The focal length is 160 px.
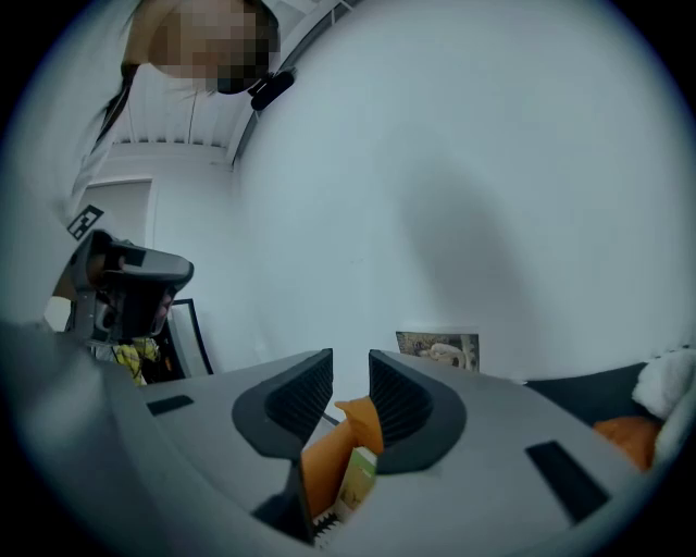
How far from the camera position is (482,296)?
12.16 inches

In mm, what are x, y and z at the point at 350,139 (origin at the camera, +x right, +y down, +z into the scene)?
(7, -504, 507)

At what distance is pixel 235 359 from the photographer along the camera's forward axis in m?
1.532

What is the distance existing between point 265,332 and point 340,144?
1508mm

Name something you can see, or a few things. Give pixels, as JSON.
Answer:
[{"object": "book", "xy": [356, 479]}]

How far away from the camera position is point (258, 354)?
1.661 m

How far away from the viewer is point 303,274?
2.586ft

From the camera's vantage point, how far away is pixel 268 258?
1.104 m

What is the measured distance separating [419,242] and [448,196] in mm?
134

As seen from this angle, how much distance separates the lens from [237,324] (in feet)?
5.285

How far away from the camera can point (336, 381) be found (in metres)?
0.721

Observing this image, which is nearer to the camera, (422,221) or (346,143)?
(422,221)

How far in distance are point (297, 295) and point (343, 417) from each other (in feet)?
2.563

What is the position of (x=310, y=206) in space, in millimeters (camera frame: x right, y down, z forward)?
(-174, -315, 701)

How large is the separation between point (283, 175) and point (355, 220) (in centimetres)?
67.1

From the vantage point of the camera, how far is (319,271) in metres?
0.699

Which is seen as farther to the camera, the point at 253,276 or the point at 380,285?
the point at 253,276

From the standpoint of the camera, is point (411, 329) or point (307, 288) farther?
point (307, 288)
